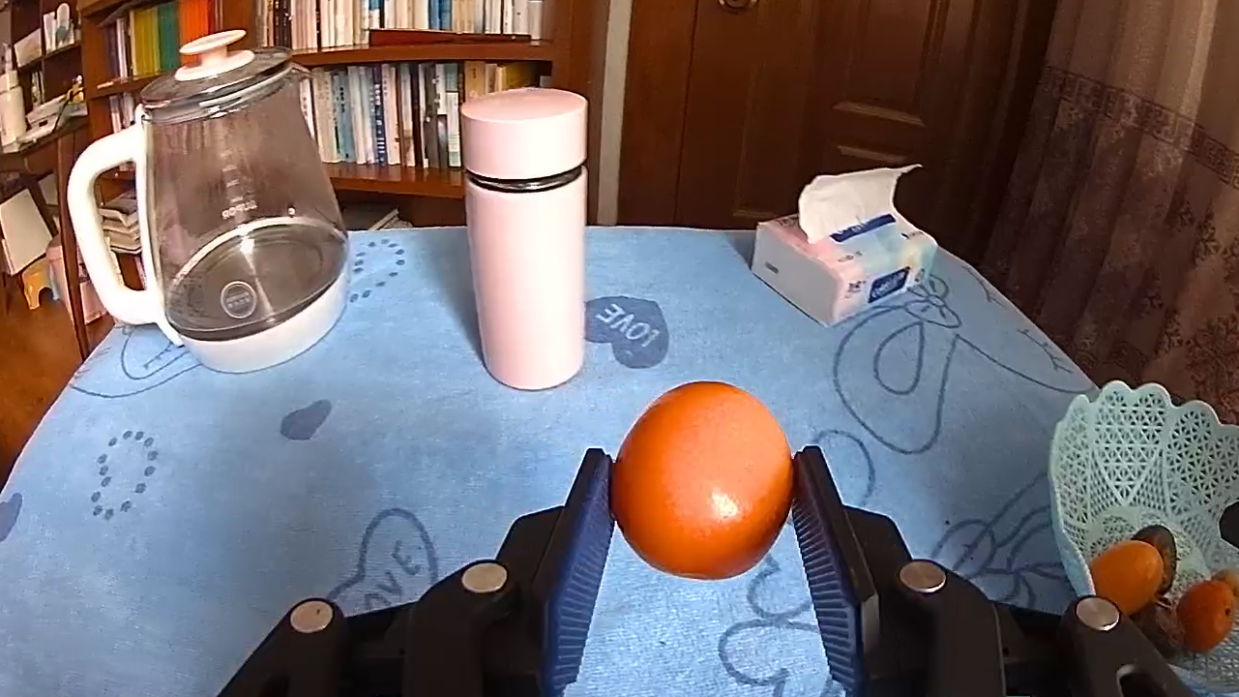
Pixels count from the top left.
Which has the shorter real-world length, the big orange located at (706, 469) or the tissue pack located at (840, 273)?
The big orange.
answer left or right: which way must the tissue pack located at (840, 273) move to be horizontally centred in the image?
Left.
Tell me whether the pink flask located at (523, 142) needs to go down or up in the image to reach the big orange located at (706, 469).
Down.
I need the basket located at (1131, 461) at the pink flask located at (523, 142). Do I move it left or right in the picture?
Left.
